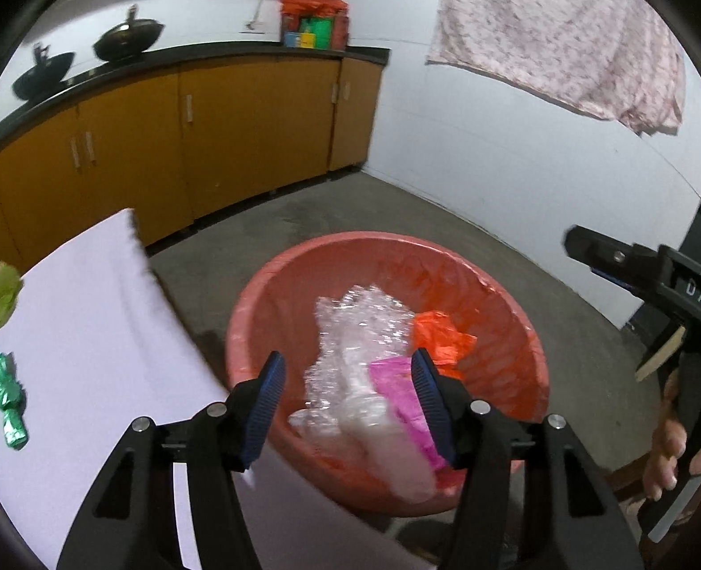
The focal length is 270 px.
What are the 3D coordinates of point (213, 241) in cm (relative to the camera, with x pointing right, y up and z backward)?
(-56.3, 17.7, -101.4)

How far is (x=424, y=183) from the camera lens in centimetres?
148.9

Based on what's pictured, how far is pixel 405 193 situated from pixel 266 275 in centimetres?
148.2

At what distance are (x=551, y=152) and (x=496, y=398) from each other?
128.9 cm

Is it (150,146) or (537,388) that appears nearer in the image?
(537,388)

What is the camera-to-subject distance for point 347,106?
123.7 centimetres

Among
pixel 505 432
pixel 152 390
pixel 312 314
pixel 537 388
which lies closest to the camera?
pixel 505 432

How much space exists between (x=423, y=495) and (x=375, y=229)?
3.833ft

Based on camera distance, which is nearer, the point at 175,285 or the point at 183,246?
the point at 175,285

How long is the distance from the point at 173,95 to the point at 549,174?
1603 millimetres

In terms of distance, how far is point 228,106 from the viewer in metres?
0.802

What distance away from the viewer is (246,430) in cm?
6.9

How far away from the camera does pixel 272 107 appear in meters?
0.949

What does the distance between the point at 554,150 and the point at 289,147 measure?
1274 millimetres

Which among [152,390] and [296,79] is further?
[296,79]

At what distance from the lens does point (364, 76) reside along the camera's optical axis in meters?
1.172

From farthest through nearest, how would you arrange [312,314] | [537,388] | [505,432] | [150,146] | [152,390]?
[150,146] > [312,314] > [537,388] > [152,390] > [505,432]

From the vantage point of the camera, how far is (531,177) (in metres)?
1.055

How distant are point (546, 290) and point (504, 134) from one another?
0.791 m

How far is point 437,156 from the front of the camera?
134.5cm

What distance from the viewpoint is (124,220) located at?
23.4 centimetres

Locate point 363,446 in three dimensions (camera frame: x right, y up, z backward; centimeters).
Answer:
(0.9, -10.9, -16.3)

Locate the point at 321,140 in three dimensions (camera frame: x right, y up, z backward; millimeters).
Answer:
(-149, 748, -1274)
